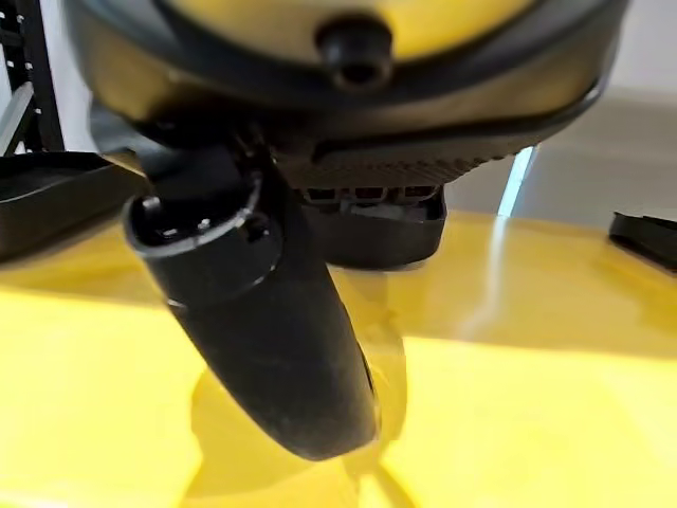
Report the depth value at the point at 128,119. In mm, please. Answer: Depth: 53 millimeters.
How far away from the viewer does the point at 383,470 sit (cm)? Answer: Maybe 9.6 centimeters.
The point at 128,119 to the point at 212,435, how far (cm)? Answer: Somewhere around 9.3 centimeters.
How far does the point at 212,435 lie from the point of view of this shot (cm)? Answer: Somewhere near 10.2 centimeters.
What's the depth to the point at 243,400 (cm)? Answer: Close to 6.3 centimeters.
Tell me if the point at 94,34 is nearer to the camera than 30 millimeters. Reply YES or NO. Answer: NO
